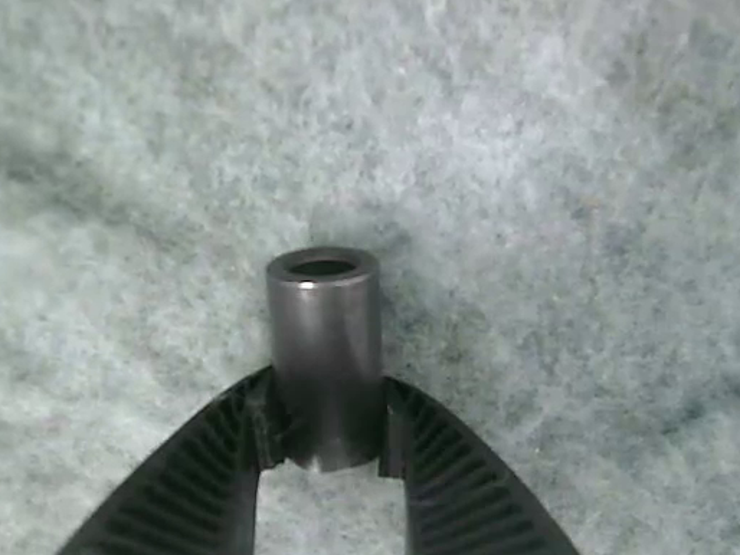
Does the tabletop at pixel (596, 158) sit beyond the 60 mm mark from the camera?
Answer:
Yep
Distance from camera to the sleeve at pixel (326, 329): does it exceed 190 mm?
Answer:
Nope
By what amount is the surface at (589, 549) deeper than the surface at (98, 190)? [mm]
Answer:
23 mm
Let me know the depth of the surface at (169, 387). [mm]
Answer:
119 mm
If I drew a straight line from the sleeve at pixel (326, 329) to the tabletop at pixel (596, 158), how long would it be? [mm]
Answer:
57 mm
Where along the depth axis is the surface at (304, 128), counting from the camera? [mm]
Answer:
111 mm
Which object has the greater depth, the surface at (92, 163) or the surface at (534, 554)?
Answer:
The surface at (92, 163)
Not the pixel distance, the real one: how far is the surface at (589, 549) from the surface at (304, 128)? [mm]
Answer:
102 mm
